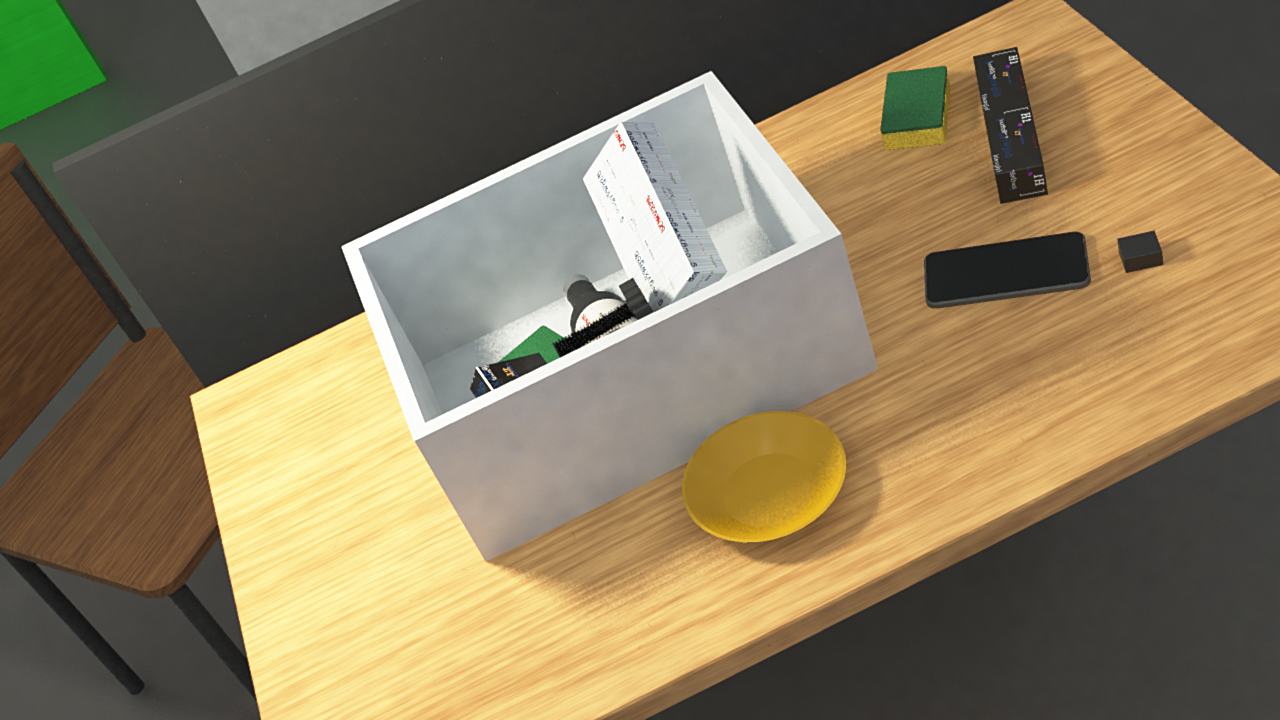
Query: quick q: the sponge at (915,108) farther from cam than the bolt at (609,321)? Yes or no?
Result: yes
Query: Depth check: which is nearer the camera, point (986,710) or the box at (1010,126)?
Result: box at (1010,126)
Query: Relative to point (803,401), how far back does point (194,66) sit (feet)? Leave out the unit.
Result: 9
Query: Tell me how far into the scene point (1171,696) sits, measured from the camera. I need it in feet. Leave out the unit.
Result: 7
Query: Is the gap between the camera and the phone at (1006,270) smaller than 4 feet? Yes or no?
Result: no
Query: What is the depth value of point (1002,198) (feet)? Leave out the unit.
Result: 5
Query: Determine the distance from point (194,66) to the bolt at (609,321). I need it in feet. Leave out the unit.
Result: 10
